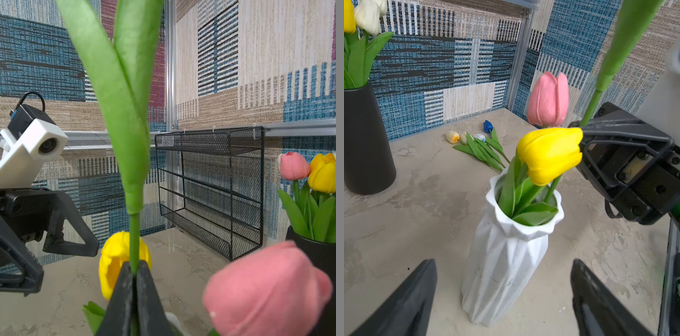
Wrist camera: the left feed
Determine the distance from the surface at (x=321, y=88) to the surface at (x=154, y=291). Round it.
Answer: 54 centimetres
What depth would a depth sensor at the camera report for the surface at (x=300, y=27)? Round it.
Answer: 47 centimetres
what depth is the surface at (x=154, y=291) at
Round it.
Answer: 7 centimetres
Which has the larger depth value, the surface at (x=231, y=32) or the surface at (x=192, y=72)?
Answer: the surface at (x=192, y=72)
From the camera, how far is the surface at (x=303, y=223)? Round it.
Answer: 35 centimetres
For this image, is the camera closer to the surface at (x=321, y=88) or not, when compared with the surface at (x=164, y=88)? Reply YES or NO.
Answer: YES
